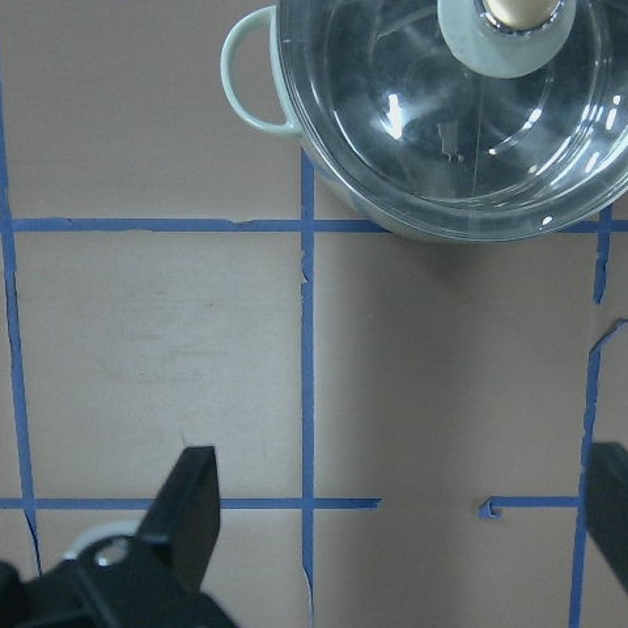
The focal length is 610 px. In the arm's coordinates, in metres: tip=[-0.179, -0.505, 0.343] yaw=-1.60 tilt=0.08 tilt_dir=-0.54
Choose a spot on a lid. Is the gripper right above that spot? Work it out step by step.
Lid: at (469, 156)
Spot straight below the gripper: (363, 302)
Error right in the picture ~ 0.076 m
Error up in the picture ~ 0.109 m
Picture right, in the arm's axes = (cos(yaw), sin(yaw)) = (cos(-1.60), sin(-1.60)) = (-0.029, -1.000)
Picture up, in the arm's axes = (-sin(yaw), cos(yaw)) = (1.000, -0.029)
Move = error right * picture right + error up * picture up = 0.076 * (-0.029, -1.000) + 0.109 * (1.000, -0.029) = (0.107, -0.079) m
Target = tip + move = (-0.179, -0.505) + (0.107, -0.079) = (-0.072, -0.584) m
Length of the move = sqrt(0.107**2 + (-0.079)**2) = 0.133 m
Lined up (within 0.02 m)? 0.133 >= 0.02, so no
